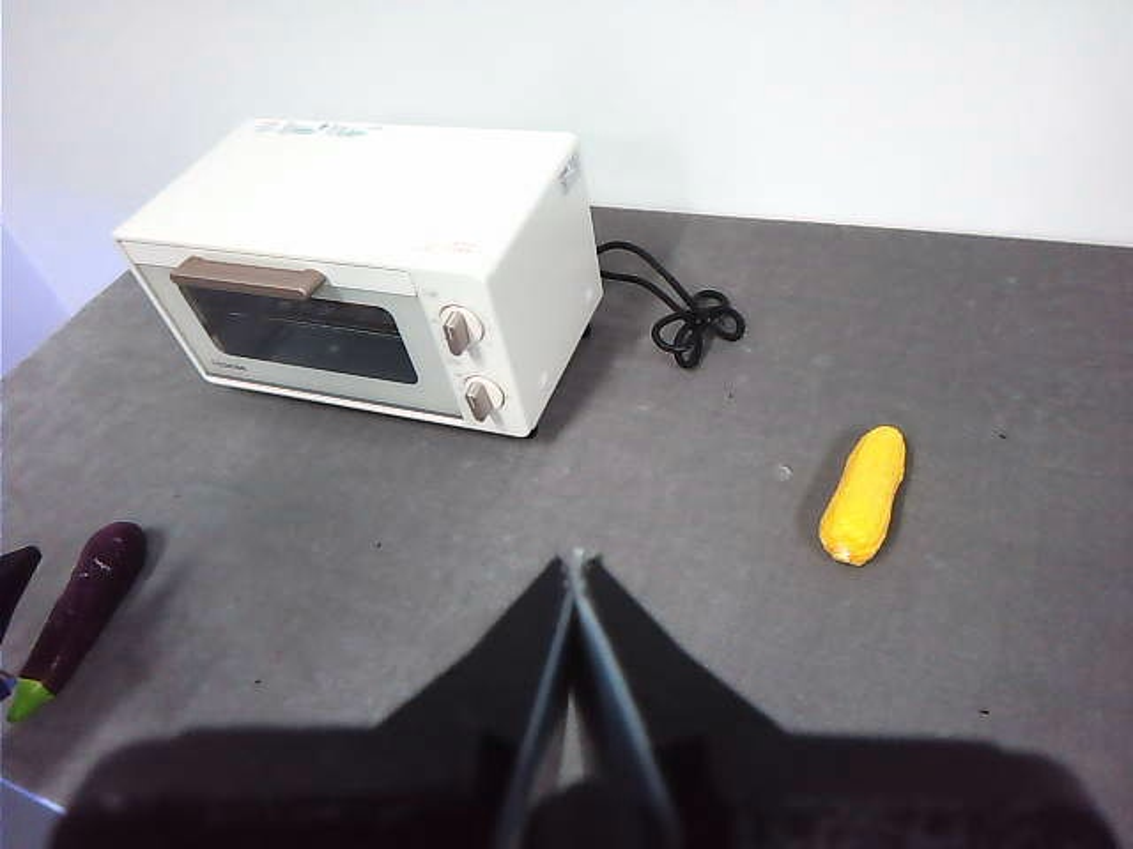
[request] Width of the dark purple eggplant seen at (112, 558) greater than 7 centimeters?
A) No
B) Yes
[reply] A) No
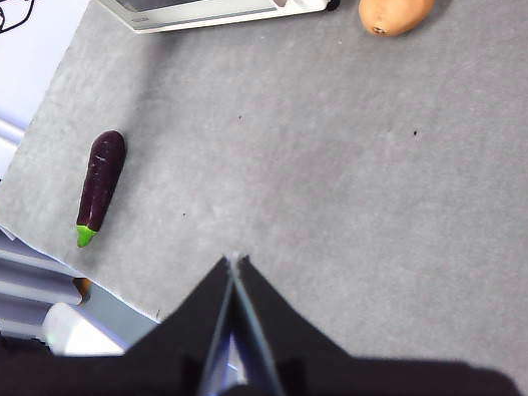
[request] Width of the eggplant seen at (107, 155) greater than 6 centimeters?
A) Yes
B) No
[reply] B) No
